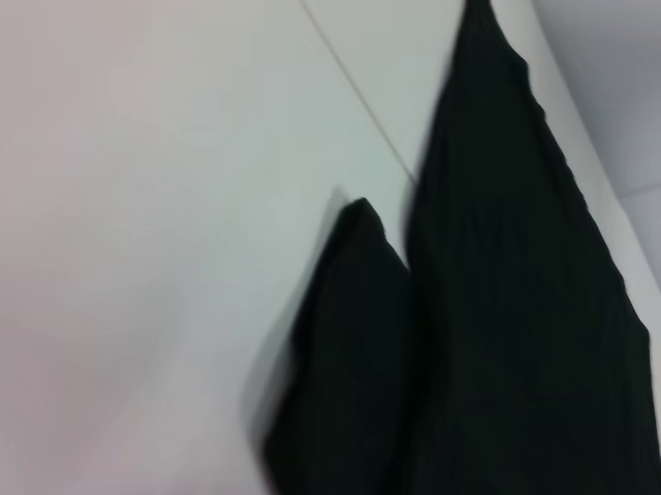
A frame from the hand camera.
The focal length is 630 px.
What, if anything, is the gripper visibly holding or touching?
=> No gripper can be clearly identified in the photo, so nothing is visibly being held.
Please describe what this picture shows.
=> The picture is a blurry close-up of dark, fabric-like material against a smooth, pale surface with a thin line running across part of it.
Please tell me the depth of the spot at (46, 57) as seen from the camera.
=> about 179 mm
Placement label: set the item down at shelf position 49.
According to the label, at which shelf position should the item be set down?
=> Shelf position 49
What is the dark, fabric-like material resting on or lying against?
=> A smooth, pale surface
